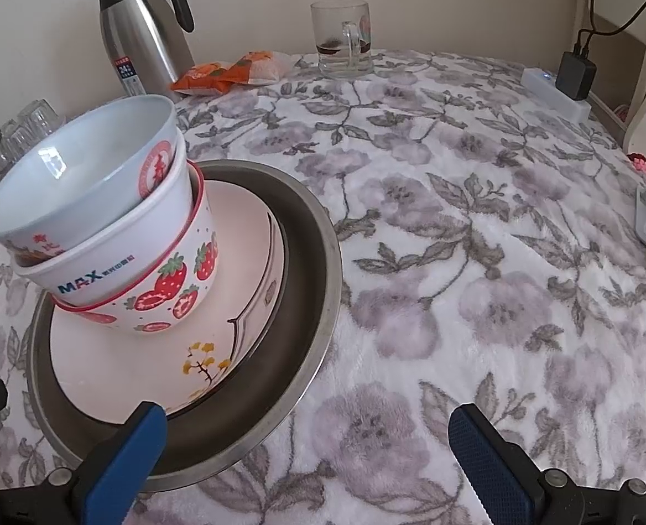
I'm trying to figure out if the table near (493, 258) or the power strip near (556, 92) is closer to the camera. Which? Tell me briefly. Closer: the table
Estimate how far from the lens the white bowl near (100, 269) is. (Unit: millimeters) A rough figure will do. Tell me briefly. Roughly 125mm from the viewpoint.
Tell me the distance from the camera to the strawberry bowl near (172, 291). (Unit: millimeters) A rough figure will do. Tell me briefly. About 162mm.
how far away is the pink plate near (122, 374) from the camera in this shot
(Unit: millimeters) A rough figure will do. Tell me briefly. Depth: 177mm.
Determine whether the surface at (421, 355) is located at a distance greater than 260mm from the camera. no
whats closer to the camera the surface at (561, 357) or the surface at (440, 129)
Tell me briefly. Pretty sure it's the surface at (561, 357).
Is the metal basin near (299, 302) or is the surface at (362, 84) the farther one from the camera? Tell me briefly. The surface at (362, 84), by depth.
